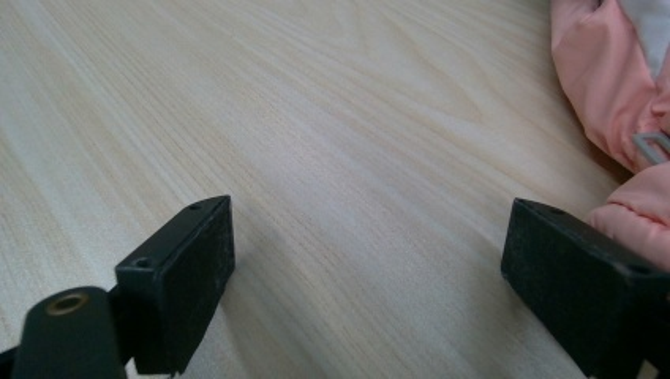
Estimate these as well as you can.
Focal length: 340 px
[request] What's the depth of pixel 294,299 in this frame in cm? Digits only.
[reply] 9.8
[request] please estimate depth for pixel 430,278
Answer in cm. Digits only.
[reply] 10.1
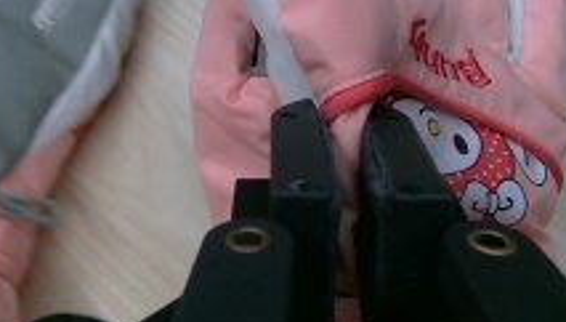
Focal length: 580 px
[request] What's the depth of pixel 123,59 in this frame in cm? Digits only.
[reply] 24.2
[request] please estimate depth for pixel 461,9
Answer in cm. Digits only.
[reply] 12.8
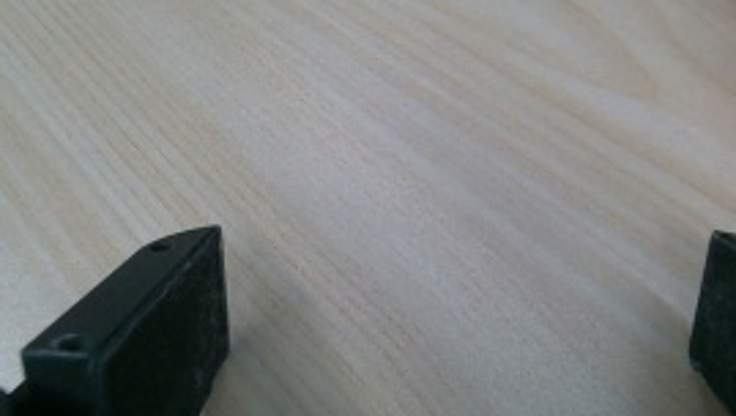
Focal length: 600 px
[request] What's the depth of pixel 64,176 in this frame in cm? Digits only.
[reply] 12.4
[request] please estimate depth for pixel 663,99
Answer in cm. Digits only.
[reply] 12.6
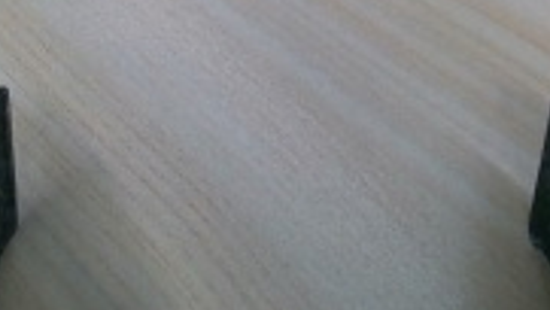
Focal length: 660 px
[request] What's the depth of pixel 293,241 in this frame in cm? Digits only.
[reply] 10.4
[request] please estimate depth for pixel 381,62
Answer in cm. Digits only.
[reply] 11.8
